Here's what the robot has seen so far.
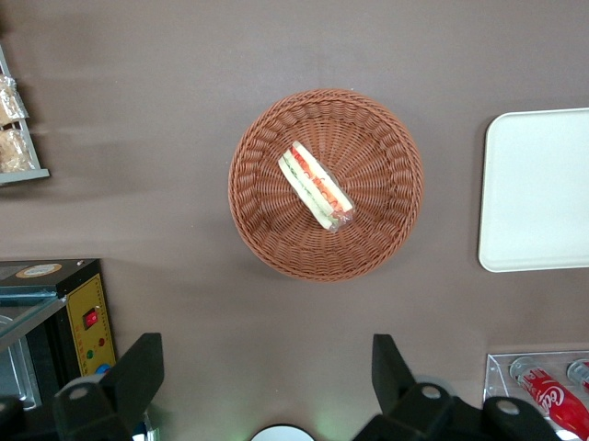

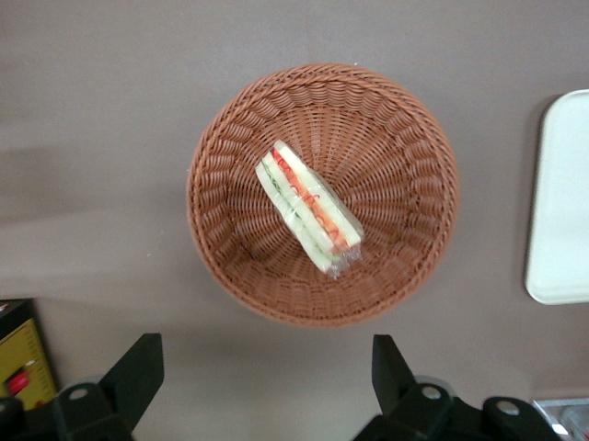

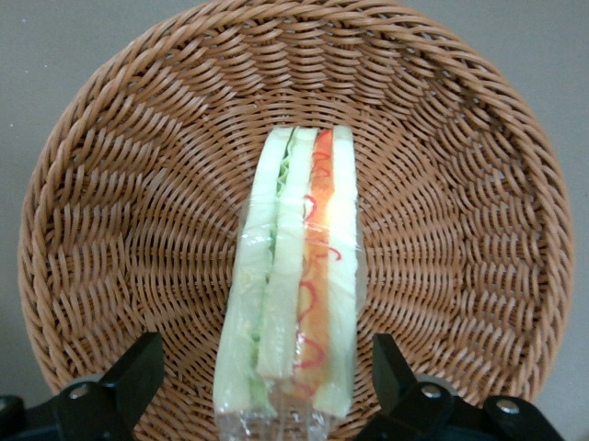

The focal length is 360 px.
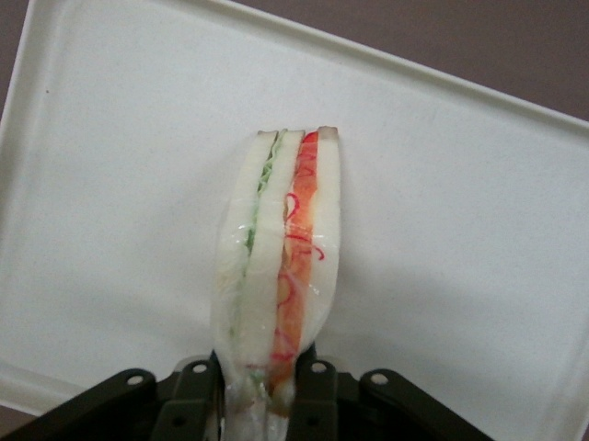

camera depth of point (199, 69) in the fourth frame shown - 21 cm
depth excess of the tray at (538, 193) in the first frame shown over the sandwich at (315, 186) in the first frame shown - 9 cm
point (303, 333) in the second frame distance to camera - 49 cm
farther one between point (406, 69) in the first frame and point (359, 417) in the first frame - Point (359, 417) in the first frame
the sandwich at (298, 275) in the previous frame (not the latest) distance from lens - 14 cm
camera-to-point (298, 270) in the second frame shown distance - 45 cm
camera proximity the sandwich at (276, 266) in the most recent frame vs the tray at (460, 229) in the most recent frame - The sandwich
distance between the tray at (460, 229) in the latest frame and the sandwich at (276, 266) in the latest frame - 13 cm
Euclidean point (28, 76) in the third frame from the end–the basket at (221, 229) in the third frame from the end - 28 cm
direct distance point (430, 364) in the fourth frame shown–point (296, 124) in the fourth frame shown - 17 cm
